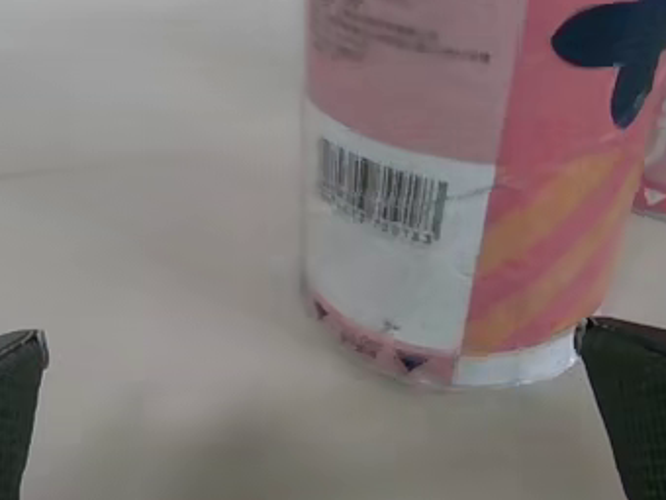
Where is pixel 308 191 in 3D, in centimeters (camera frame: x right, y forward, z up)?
(-0.5, 14.0, 1.0)

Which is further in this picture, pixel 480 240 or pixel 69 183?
pixel 69 183

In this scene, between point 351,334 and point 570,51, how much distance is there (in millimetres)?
64

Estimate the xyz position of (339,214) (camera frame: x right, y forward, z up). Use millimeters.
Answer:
(1, 131, 6)

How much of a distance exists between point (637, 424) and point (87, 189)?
14.8cm

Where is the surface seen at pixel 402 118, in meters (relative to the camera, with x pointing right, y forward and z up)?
(0.010, 0.115, 0.019)

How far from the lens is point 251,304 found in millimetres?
163

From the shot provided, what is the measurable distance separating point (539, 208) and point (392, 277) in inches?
1.04

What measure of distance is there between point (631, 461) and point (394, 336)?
0.181 feet

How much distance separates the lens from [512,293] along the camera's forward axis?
13.2 centimetres

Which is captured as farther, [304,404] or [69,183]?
[69,183]

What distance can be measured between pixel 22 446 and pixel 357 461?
6.1cm

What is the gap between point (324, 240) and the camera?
138mm

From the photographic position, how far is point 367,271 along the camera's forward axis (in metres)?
0.134

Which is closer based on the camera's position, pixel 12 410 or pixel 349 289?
pixel 12 410

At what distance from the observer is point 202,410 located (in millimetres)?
137

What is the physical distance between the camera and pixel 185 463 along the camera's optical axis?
0.125 m

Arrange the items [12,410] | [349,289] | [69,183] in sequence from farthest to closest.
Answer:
1. [69,183]
2. [349,289]
3. [12,410]

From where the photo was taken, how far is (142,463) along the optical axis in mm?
123

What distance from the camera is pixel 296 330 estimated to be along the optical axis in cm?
15.7

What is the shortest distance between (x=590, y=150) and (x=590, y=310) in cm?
3.9

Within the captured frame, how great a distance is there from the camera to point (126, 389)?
0.456 feet

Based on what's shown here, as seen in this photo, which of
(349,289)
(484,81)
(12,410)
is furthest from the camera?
(349,289)
